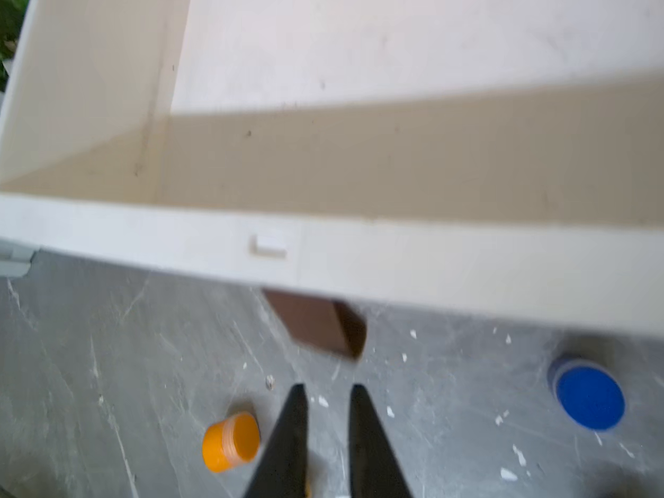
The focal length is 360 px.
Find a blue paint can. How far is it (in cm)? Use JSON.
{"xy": [586, 388], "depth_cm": 20.2}
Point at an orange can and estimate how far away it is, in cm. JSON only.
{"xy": [230, 447], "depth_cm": 27.5}
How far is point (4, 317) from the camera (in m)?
0.463
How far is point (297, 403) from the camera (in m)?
0.083
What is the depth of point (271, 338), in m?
0.311
